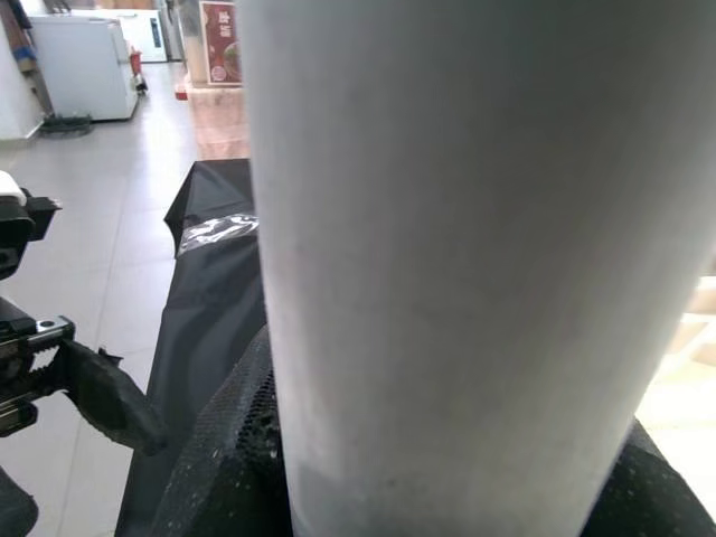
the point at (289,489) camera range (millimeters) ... 66
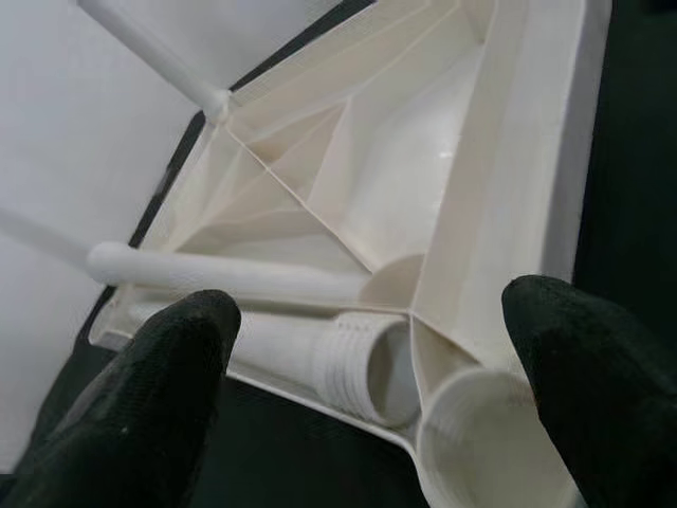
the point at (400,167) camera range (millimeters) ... 297
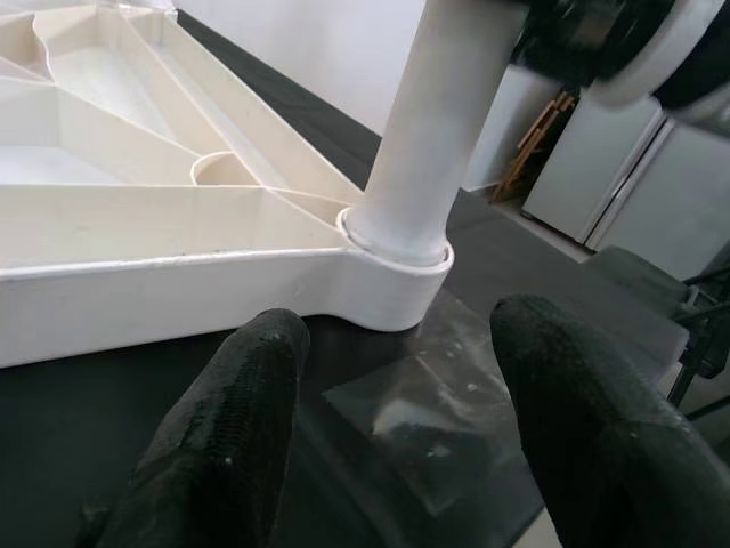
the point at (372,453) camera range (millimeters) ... 164
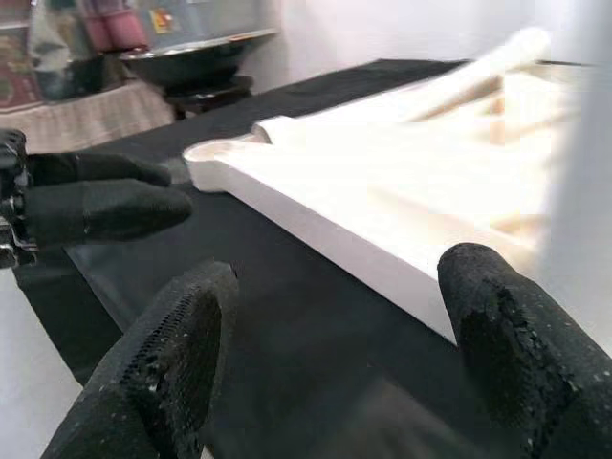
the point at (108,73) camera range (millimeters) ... 1006
